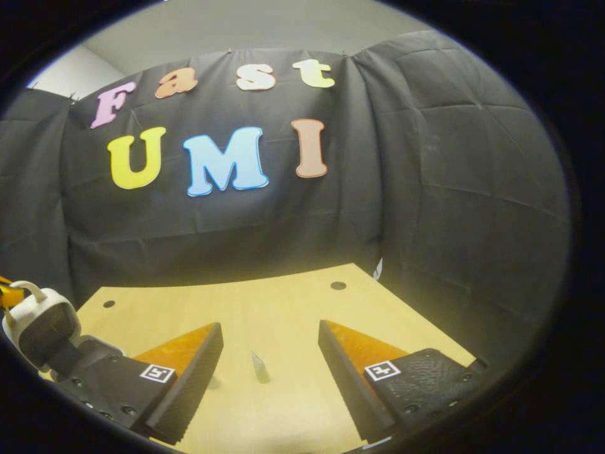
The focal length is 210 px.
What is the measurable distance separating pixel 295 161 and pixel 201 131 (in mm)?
473

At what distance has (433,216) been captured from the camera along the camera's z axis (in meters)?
0.750

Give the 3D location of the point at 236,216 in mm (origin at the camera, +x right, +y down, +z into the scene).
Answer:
(-276, -51, 821)

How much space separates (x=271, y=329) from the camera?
1.435 feet

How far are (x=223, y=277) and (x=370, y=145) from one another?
1068mm

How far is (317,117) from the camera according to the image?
3.014 ft

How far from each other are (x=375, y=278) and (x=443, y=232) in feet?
1.704

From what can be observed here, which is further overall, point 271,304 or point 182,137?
point 182,137

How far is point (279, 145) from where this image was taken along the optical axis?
852 mm

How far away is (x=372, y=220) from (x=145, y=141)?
1227 mm

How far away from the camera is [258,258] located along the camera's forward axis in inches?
34.32

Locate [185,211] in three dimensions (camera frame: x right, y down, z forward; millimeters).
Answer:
(-501, -80, 767)

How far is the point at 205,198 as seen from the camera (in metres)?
0.782

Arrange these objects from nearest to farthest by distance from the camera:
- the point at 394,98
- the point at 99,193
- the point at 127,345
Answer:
the point at 127,345 < the point at 99,193 < the point at 394,98

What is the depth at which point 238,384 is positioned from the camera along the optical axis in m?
0.254

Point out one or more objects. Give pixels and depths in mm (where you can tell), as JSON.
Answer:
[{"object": "raised lid", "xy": [43, 325]}, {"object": "table", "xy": [244, 302], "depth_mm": 555}]

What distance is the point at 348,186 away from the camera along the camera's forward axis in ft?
3.140
